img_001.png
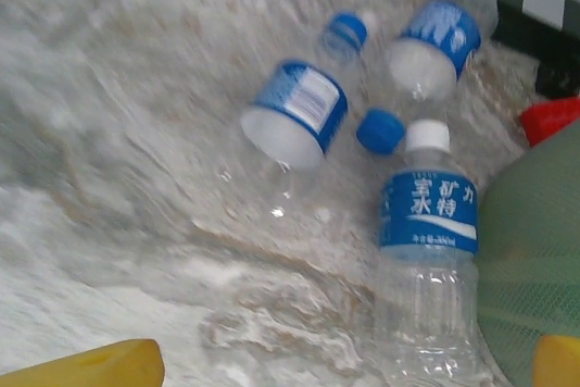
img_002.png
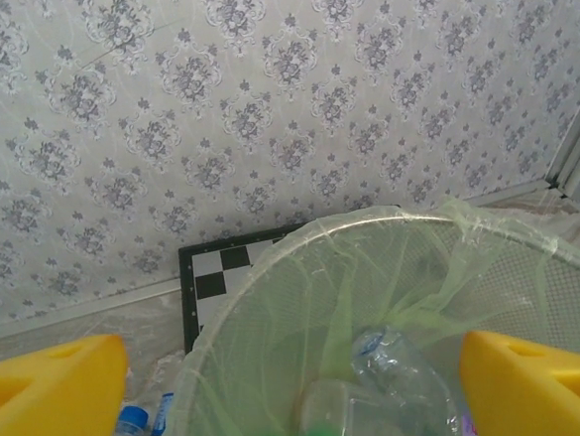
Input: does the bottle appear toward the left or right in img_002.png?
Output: right
